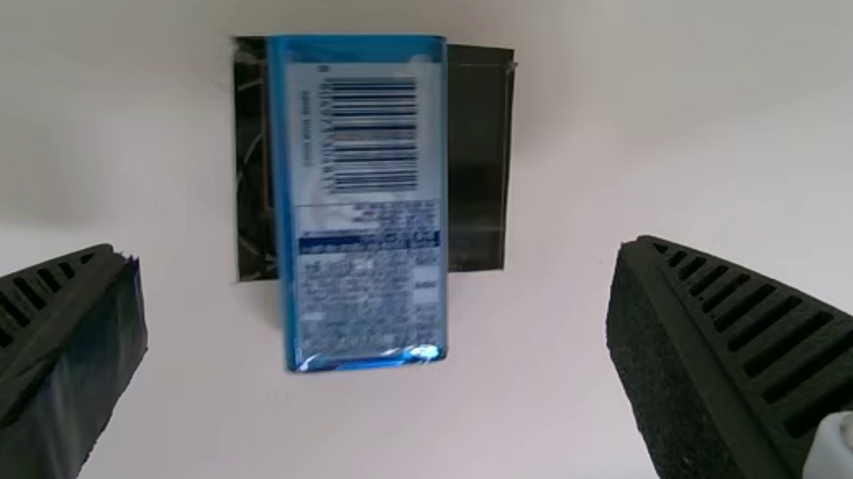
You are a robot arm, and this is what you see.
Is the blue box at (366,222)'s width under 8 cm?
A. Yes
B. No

A

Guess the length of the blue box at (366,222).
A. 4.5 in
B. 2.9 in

B

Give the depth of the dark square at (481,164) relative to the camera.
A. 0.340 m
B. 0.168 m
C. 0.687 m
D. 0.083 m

B

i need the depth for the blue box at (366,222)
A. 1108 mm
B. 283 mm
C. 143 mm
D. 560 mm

C

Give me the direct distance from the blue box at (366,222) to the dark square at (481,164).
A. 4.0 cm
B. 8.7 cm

A

